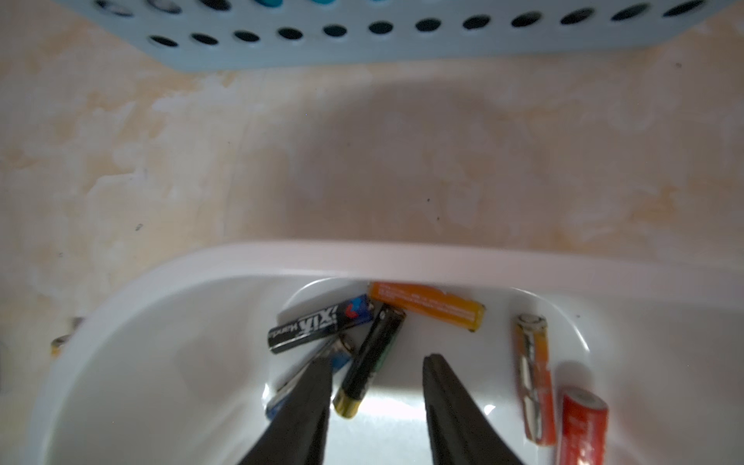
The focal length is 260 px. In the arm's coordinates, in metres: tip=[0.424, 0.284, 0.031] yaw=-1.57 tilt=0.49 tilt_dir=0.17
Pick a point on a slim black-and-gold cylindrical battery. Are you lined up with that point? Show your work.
Slim black-and-gold cylindrical battery: at (368, 362)
Where the gripper would land: (377, 373)
Offset right in the image ≈ -0.003 m
Offset up in the image ≈ 0.003 m
Image right, in the arm's axes = (cos(yaw), sin(yaw)) = (cos(-1.57), sin(-1.57)) = (0.001, -1.000)
Image up, in the arm's axes = (-sin(yaw), cos(yaw)) = (1.000, 0.001)
Move = offset right × image right + offset up × image up = -0.003 × (0.001, -1.000) + 0.003 × (1.000, 0.001) = (0.003, 0.003) m
Goal = tip + move = (0.424, 0.284) + (0.003, 0.003) = (0.427, 0.287) m
Distance to move = √(0.003² + 0.003²) = 0.004 m
Lined up (within 0.02 m)? 0.004 < 0.02, so yes
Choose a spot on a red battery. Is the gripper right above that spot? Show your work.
Red battery: at (585, 409)
Where the gripper would land: (377, 373)
Offset right in the image ≈ 0.073 m
Offset up in the image ≈ -0.008 m
Image right, in the arm's axes = (cos(yaw), sin(yaw)) = (cos(-1.57), sin(-1.57)) = (0.001, -1.000)
Image up, in the arm's axes = (-sin(yaw), cos(yaw)) = (1.000, 0.001)
Move = offset right × image right + offset up × image up = 0.073 × (0.001, -1.000) + (-0.008) × (1.000, 0.001) = (-0.008, -0.073) m
Goal = tip + move = (0.424, 0.284) + (-0.008, -0.073) = (0.416, 0.211) m
Distance to move = √((-0.008)² + (-0.073)²) = 0.073 m
Lined up (within 0.02 m)? 0.073 ≥ 0.02, so no
